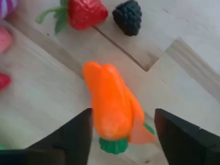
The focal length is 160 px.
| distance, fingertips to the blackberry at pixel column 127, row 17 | 7.4 cm |
